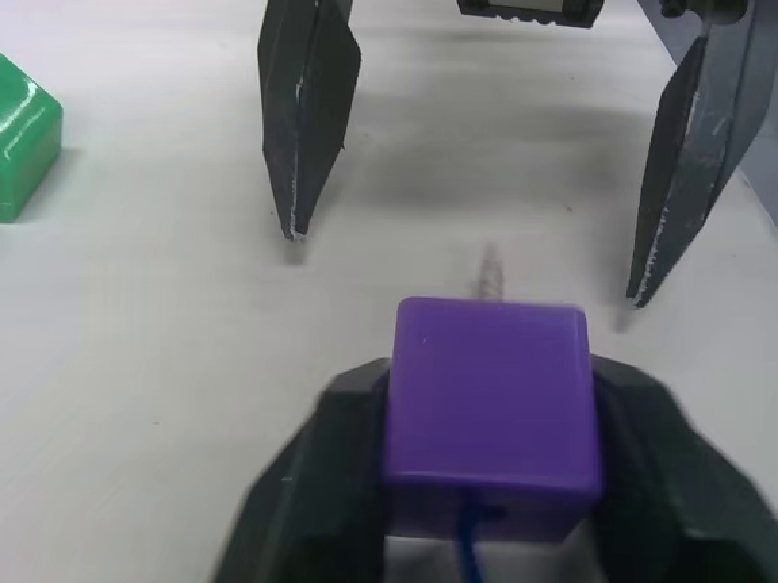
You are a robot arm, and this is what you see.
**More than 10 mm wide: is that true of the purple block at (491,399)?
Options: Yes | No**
Yes

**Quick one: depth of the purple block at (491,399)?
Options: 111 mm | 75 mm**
75 mm

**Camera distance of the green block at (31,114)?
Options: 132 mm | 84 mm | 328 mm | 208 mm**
132 mm

